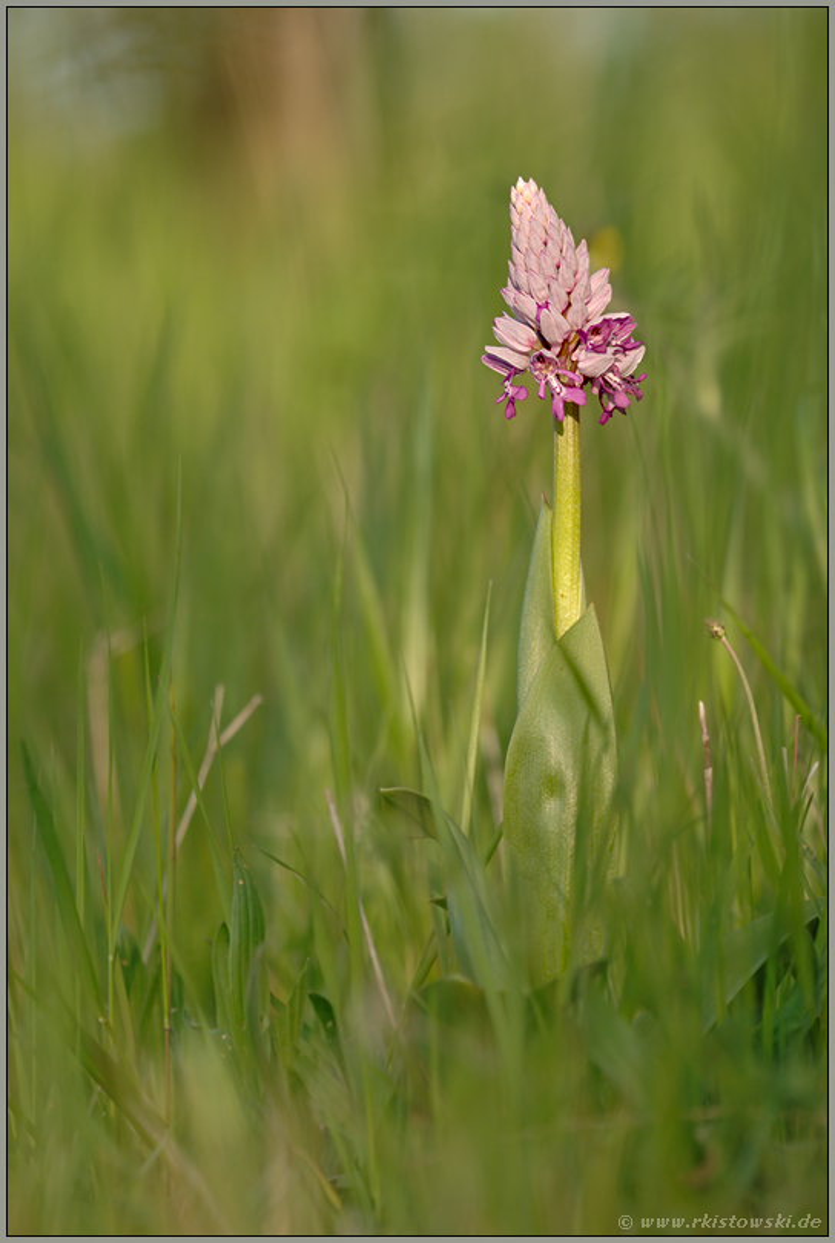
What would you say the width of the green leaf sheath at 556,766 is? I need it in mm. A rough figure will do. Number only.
32
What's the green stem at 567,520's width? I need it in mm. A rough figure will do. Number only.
7
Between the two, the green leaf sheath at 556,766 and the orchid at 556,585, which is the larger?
orchid
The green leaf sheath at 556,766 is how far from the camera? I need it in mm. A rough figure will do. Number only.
350
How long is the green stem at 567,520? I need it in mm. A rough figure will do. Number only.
69
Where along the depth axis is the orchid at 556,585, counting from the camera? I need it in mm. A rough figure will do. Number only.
361
